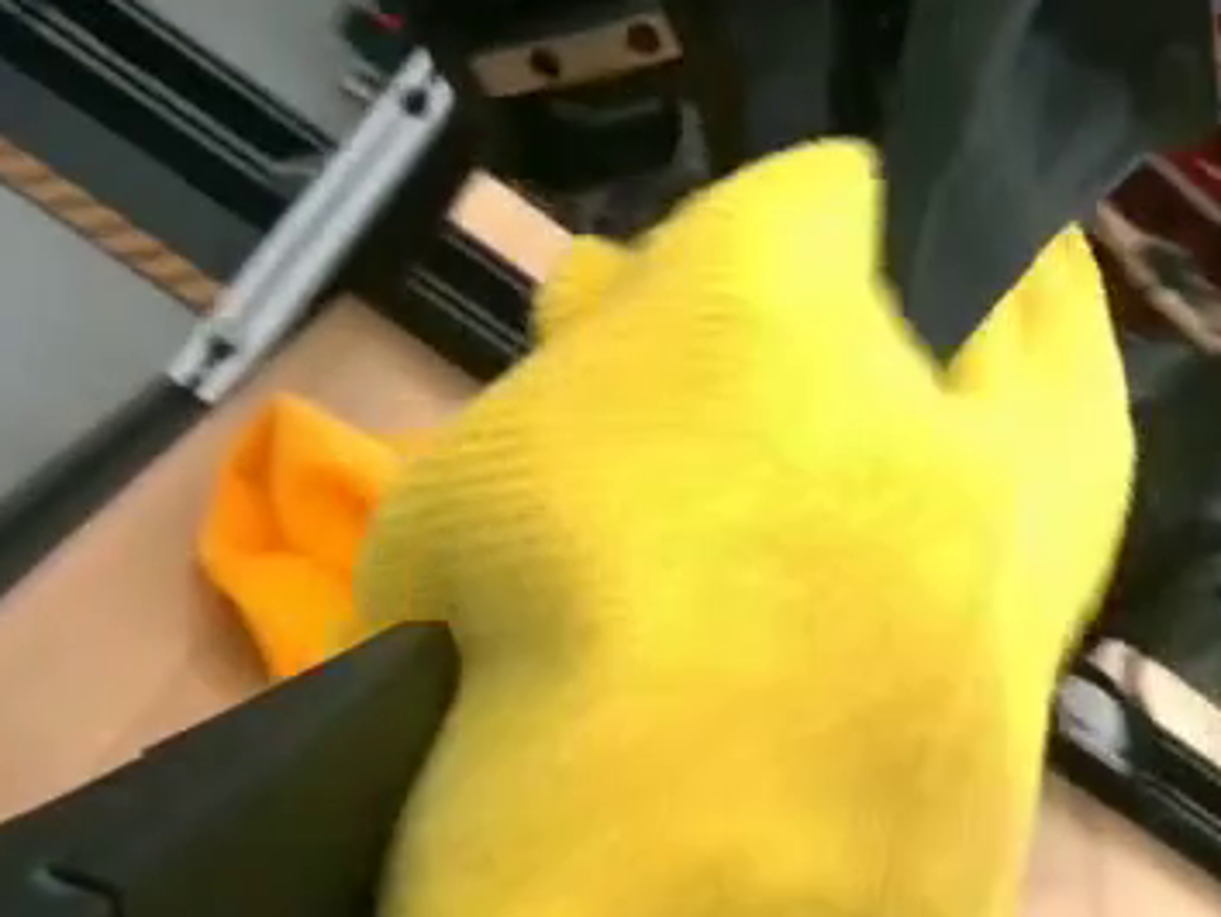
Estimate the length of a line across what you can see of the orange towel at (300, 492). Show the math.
Real size ≈ 7.3 cm
Edges: (256, 643), (324, 411)
Apparent size = √((324 − 256)² + (643 − 411)²) = 242 px
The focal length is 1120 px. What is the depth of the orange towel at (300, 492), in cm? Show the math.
Depth = focal length × real size / apparent size = 1120 × 7.3 / 242 = 33.8 cm
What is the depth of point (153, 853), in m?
0.062
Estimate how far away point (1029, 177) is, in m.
0.131
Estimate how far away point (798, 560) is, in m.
0.088
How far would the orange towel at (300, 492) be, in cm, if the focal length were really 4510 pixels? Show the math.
Depth = focal length × real size / apparent size = 4510 × 7.3 / 242 = 136.0 cm
